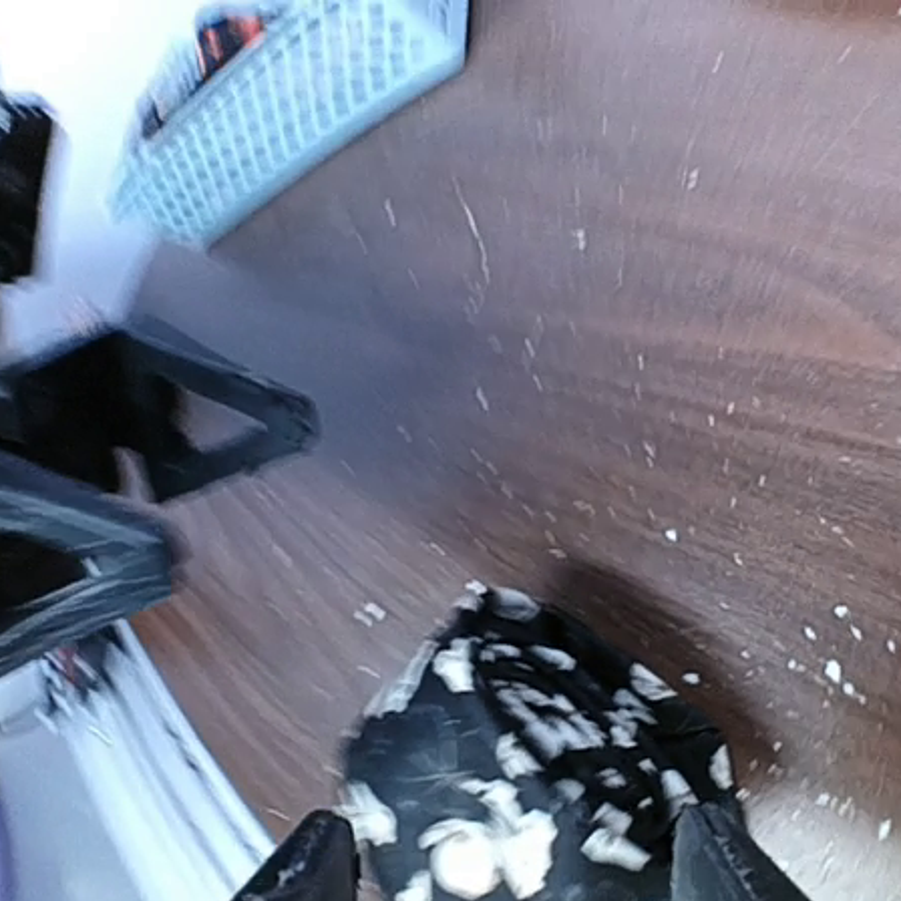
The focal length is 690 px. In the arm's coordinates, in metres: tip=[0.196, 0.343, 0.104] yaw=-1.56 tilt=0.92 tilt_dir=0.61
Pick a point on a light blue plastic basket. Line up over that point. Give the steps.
Light blue plastic basket: pixel (338, 65)
Going straight down, the gripper lands at: (719, 771)
Gap right in the image ≈ -0.142 m
Gap up in the image ≈ 0.330 m
Image right, in the arm's axes = (cos(yaw), sin(yaw)) = (cos(-1.56), sin(-1.56)) = (0.011, -1.000)
Image up, in the arm's axes = (-sin(yaw), cos(yaw)) = (1.000, 0.011)
Move = gap right * image right + gap up * image up = -0.142 * (0.011, -1.000) + 0.330 * (1.000, 0.011) = (0.328, 0.146) m
Goal = tip + move = (0.196, 0.343) + (0.328, 0.146) = (0.524, 0.489) m
Length of the move = sqrt(0.328^2 + 0.146^2) = 0.359 m
Lined up before the move (within 0.02 m)? 0.359 >= 0.02, so no
